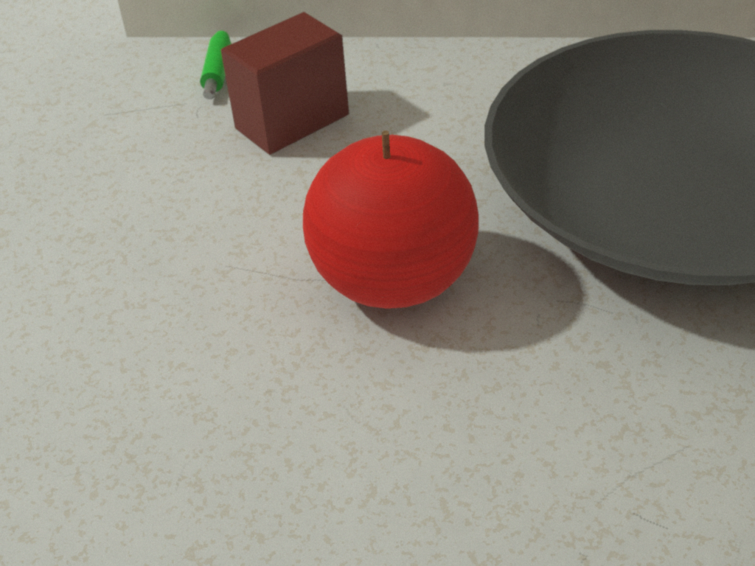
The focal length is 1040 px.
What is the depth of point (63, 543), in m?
0.321
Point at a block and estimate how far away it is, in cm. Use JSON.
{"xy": [286, 82], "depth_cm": 44.1}
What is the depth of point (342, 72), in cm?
45.9
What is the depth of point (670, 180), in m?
0.425
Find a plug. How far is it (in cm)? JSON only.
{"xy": [214, 65], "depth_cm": 49.4}
